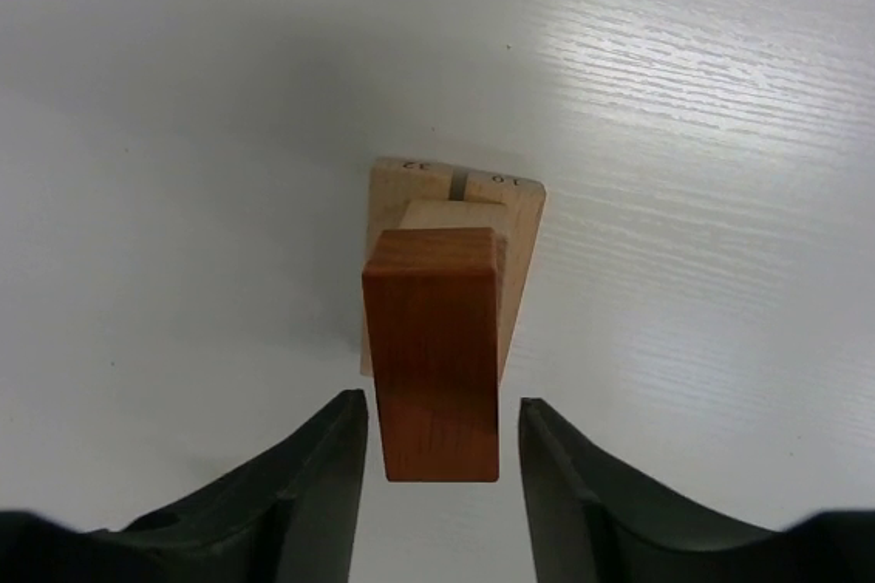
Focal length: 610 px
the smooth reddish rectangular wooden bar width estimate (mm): 29
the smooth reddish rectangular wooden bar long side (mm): 64
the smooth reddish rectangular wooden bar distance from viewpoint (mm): 131
